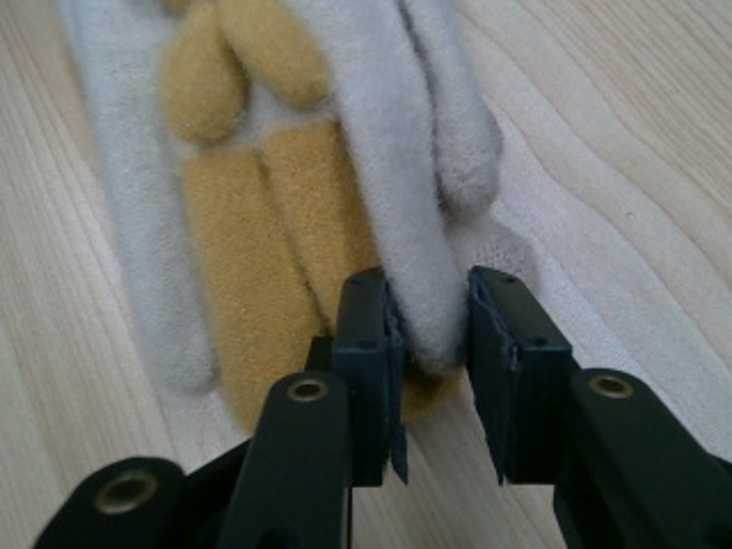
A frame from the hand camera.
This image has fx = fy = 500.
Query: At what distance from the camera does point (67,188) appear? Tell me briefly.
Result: The estimated depth of point (67,188) from the camera is 0.141 m.
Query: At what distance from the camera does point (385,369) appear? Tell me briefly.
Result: The estimated depth of point (385,369) from the camera is 0.070 m.
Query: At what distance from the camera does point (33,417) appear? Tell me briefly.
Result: The estimated depth of point (33,417) from the camera is 0.122 m.
